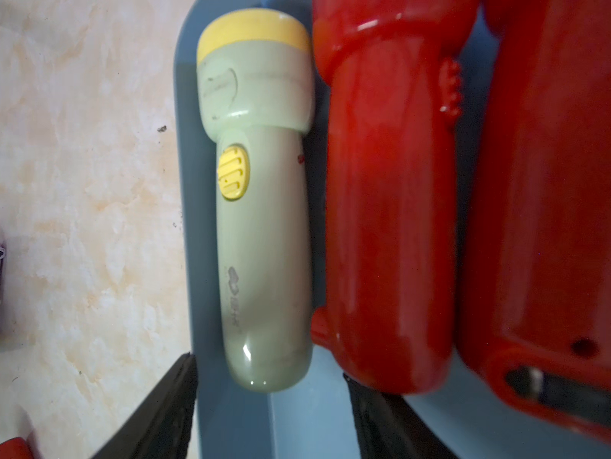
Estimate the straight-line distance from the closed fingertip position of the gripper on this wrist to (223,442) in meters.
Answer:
0.046

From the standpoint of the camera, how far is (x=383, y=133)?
0.067 meters

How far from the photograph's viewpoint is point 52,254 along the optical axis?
0.217m

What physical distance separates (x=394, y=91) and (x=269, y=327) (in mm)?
77

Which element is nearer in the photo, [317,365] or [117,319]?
[317,365]

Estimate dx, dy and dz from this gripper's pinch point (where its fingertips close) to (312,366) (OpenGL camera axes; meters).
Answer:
(0.015, -0.012, -0.029)

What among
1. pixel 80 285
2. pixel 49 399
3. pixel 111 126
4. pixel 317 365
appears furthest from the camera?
pixel 49 399

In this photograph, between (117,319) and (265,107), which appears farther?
(117,319)

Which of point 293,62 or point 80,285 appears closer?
point 293,62

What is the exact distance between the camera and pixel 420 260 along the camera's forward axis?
68mm

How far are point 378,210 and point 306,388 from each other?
0.317ft

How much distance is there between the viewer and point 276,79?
0.083 metres

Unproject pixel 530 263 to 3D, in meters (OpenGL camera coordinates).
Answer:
(0.048, -0.007, -0.062)

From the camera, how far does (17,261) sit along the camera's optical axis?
246mm

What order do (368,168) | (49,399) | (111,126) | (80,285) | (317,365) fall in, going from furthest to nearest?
(49,399) > (80,285) > (111,126) > (317,365) > (368,168)

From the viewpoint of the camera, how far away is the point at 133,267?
173mm

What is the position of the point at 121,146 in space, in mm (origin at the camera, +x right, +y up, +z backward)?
(-138, 58, -175)

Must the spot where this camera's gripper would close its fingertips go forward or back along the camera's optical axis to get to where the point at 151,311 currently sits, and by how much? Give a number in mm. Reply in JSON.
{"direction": "forward", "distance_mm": 70}

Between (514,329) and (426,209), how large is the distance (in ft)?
0.098

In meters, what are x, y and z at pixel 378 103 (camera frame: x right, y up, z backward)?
(0.018, 0.030, -0.068)

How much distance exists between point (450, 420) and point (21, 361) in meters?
0.395

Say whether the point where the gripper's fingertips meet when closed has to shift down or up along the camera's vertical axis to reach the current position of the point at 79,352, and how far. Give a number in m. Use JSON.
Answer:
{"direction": "down", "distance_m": 0.052}

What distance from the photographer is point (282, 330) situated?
0.091 m

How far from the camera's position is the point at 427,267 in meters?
0.068

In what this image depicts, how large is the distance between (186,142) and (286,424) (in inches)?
5.24

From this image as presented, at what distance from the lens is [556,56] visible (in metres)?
0.060

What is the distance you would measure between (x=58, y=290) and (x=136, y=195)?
139 millimetres
